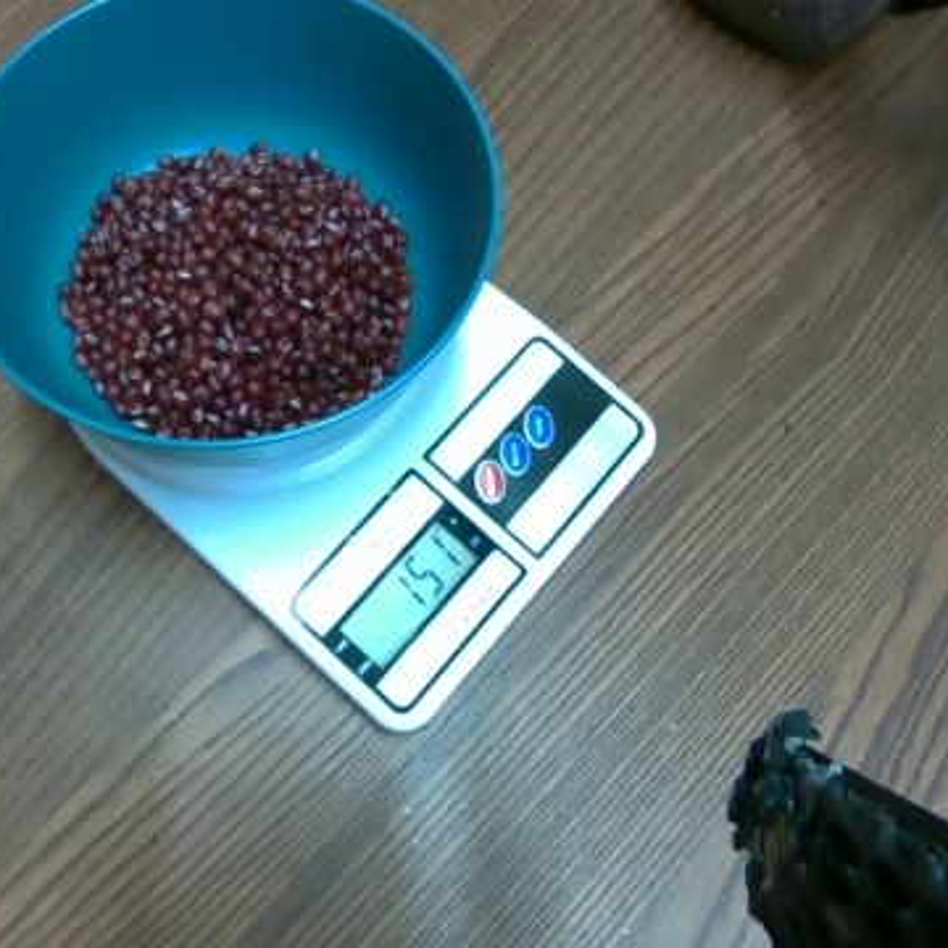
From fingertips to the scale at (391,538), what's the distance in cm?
20.9
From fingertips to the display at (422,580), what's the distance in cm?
20.7
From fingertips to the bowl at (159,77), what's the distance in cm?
27.6
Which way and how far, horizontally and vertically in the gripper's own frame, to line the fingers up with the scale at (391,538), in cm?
1.3 to the right / 8.1 down
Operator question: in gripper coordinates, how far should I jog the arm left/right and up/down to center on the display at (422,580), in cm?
2.4 to the right / 9.3 down
